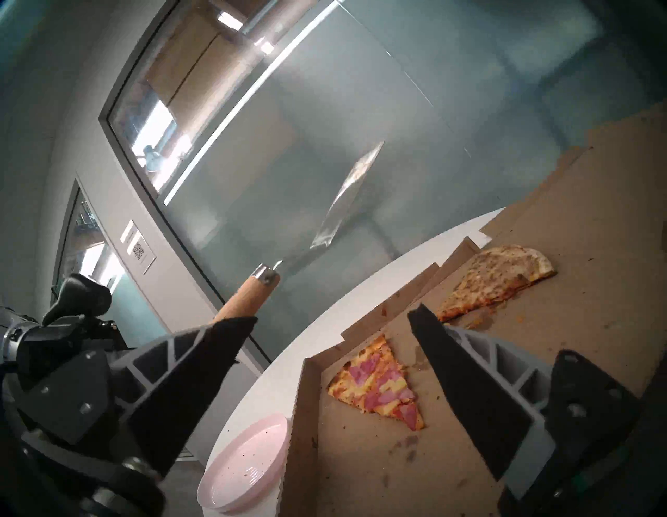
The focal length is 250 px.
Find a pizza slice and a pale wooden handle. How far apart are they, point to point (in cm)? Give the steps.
Pizza slice: pixel (371, 383), depth ~ 34.0 cm
Pale wooden handle: pixel (253, 293), depth ~ 18.6 cm
Offset across the image ~ 19.1 cm
Depth offset = 34.0 - 18.6 = 15.4 cm
Distance = sqrt(offset across the image**2 + depth offset**2) = sqrt(19.1**2 + 15.4**2) = 24.5 cm
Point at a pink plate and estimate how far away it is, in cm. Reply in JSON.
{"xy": [248, 463], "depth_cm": 34.8}
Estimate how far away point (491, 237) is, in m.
0.516
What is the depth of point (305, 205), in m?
1.106
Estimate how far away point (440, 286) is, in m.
0.492
